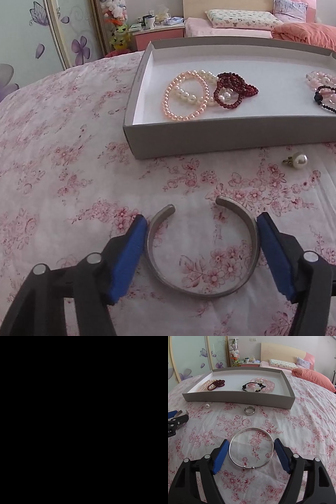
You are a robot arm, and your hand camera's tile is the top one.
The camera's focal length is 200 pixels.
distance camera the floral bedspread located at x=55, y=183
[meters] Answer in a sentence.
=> The floral bedspread located at x=55, y=183 sits 0.162 m from the camera.
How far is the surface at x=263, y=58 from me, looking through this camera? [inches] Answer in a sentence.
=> In camera coordinates, the surface at x=263, y=58 has a depth of 10.1 in.
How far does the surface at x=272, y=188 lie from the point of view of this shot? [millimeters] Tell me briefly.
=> The surface at x=272, y=188 is at a depth of 129 mm.
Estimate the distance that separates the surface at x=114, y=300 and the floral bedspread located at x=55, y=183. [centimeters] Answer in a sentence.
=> The 3D distance between the surface at x=114, y=300 and the floral bedspread located at x=55, y=183 comes to 13.1 cm.
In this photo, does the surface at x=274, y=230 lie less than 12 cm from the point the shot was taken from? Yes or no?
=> yes
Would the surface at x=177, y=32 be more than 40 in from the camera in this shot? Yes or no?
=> yes
